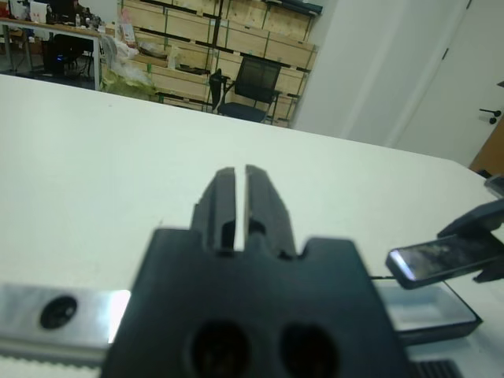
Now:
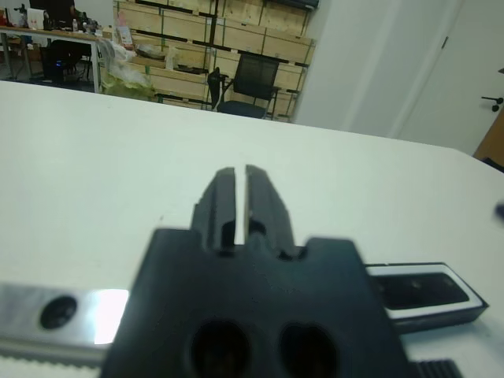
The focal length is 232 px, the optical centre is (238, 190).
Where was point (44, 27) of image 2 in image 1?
[47, 21]
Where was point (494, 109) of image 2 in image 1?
[491, 122]
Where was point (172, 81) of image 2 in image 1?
[174, 80]
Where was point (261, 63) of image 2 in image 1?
[262, 66]
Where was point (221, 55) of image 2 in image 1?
[224, 57]
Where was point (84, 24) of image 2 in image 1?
[87, 19]
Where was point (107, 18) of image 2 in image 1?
[110, 14]
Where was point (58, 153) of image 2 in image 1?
[57, 151]
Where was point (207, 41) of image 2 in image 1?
[210, 42]
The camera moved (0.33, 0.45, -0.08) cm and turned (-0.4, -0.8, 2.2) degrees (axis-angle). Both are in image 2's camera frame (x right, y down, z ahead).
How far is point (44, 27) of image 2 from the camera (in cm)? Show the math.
In image 1: (47, 21)
Lens distortion: too large to triangulate
Depth by eye ≈ 236.8 cm
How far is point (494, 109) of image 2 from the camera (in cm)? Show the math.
In image 1: (491, 122)
Lens distortion: too large to triangulate
Depth by eye ≈ 186.1 cm
